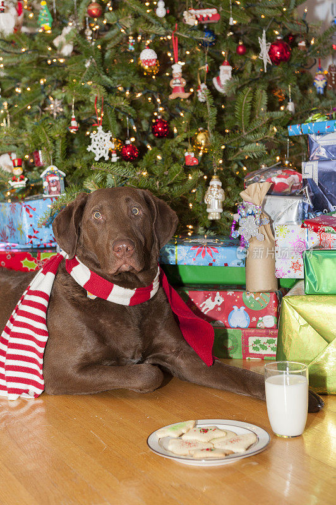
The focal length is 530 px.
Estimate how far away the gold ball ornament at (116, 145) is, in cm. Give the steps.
Endpoints: (118, 138), (118, 153)
Actual span ≈ 10.4 cm
Span in the image = 153 - 138 = 15 px
Distance = focal length × actual span / span in the image = 530 × 10.4 / 15 = 367.5 cm
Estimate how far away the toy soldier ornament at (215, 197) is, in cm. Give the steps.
Endpoints: (214, 175), (214, 219)
Actual span ≈ 30.1 cm
Span in the image = 219 - 175 = 44 px
Distance = focal length × actual span / span in the image = 530 × 30.1 / 44 = 362.6 cm
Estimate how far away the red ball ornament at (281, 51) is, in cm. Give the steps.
Endpoints: (277, 38), (277, 65)
Actual span ≈ 20.1 cm
Span in the image = 65 - 38 = 27 px
Distance = focal length × actual span / span in the image = 530 × 20.1 / 27 = 394.6 cm
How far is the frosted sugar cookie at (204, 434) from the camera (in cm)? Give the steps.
Endpoints: (182, 435), (226, 434)
Actual span ≈ 14.7 cm
Span in the image = √((226 - 182)² + (435 - 434)²) = 44 px
Distance = focal length × actual span / span in the image = 530 × 14.7 / 44 = 177.1 cm
